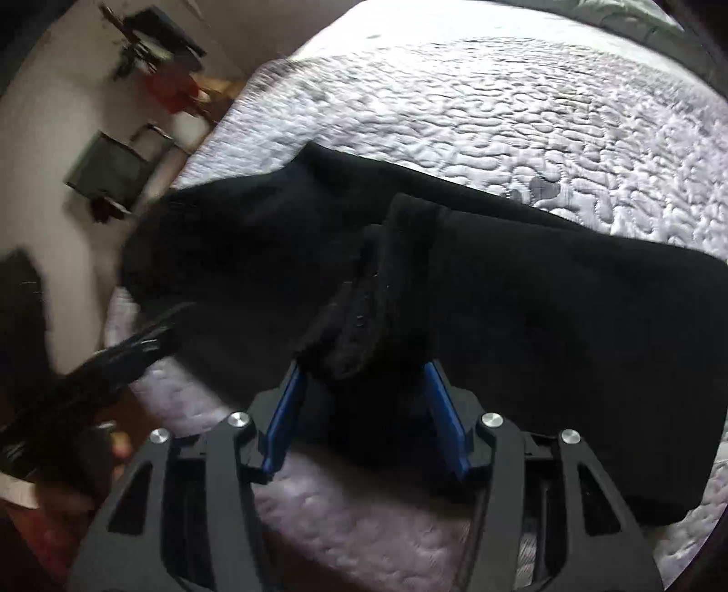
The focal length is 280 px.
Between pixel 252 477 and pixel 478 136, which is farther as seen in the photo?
pixel 478 136

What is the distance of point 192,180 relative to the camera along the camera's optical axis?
1.357ft

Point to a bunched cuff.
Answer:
(364, 319)

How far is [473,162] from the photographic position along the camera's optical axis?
194mm

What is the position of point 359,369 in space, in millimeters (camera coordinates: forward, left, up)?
(119, 3, -30)

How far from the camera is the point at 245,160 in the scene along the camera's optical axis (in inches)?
13.36

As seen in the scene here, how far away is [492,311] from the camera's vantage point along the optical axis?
0.14 meters

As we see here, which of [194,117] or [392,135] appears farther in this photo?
[194,117]

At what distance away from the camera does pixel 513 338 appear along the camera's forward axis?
132 millimetres

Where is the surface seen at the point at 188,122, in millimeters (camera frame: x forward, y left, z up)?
(1477, 1346, 1337)

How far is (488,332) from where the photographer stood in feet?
0.45

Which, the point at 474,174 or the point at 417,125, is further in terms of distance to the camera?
the point at 417,125

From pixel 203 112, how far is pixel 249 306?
7.067ft

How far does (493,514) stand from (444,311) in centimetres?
11.7

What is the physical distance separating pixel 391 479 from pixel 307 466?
54 millimetres

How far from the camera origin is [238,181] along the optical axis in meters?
0.23

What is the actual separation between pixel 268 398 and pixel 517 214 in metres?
0.17

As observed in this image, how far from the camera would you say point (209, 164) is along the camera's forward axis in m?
0.41
